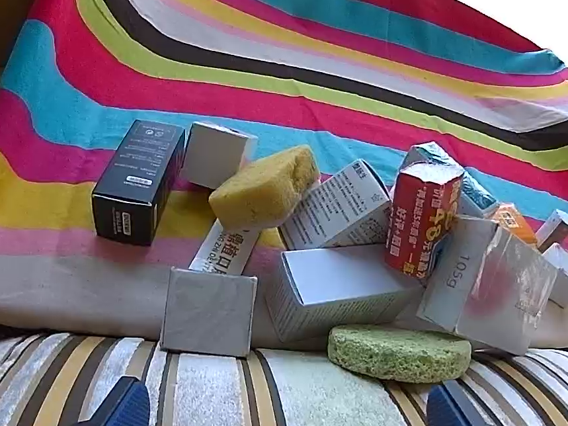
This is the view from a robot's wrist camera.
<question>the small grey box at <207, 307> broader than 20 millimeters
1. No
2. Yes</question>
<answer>2.</answer>
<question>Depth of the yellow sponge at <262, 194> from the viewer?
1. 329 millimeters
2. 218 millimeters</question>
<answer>2.</answer>
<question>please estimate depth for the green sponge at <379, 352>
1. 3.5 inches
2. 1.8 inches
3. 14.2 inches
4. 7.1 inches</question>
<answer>4.</answer>
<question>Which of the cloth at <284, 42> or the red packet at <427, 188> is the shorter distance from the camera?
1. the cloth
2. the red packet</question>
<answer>2.</answer>
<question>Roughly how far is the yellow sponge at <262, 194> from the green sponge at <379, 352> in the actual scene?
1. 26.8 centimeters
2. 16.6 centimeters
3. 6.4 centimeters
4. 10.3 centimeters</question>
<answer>4.</answer>
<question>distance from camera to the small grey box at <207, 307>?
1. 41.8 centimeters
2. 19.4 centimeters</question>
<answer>2.</answer>
